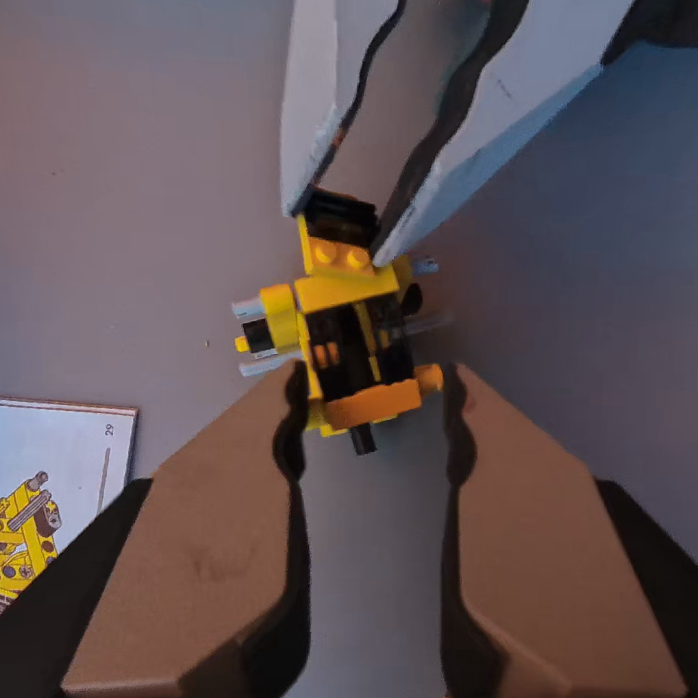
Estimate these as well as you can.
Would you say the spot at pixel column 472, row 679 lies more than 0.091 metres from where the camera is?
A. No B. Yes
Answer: A. No
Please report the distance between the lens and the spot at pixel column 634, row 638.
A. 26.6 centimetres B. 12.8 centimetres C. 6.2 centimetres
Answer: C. 6.2 centimetres
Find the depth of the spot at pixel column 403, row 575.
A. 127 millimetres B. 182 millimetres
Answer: B. 182 millimetres
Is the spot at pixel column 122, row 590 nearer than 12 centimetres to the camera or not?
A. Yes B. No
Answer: A. Yes
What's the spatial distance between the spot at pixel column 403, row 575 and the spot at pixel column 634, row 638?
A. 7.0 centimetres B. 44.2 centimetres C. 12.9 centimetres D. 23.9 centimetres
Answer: C. 12.9 centimetres
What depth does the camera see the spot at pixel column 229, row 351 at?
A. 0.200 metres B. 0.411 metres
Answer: A. 0.200 metres
